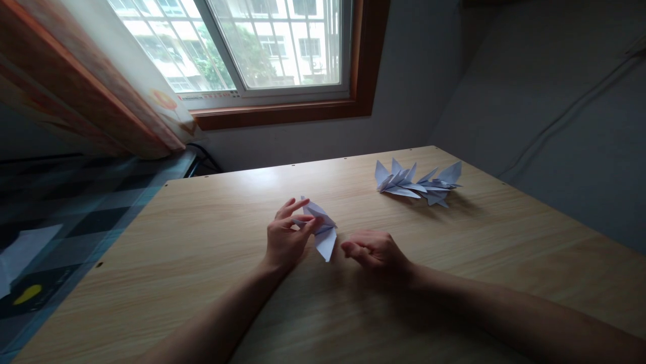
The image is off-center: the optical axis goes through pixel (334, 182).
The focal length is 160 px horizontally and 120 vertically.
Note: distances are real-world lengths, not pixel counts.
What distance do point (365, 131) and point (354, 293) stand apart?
1.053 meters

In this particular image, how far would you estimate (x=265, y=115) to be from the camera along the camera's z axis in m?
0.842

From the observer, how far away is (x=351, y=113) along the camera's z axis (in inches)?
36.61

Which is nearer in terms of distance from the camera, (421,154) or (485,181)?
(485,181)

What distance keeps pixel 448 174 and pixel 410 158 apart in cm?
20.6

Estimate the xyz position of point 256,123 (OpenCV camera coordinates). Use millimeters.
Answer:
(-421, -425, 870)

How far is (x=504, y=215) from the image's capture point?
0.345 m

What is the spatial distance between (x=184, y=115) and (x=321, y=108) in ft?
2.075

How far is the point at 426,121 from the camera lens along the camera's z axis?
107.5 centimetres

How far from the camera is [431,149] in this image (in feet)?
1.929

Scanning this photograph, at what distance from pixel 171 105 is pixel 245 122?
27.7 cm

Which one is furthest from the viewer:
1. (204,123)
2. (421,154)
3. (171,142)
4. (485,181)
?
(204,123)

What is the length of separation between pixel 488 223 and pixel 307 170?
465 millimetres

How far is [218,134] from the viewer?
0.853 meters

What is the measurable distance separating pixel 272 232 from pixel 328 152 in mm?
934

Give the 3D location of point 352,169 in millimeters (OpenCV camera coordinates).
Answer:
(57, -55, 504)

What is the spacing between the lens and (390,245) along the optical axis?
0.724 ft

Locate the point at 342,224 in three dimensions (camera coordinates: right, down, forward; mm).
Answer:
(17, 118, 340)

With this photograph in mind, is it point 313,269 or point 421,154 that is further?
point 421,154

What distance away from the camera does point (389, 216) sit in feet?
1.162

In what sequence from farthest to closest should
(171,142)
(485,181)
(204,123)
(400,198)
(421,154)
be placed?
(204,123) > (171,142) > (421,154) > (485,181) > (400,198)

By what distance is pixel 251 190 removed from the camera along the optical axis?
17.06 inches

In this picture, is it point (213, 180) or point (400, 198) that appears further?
point (213, 180)
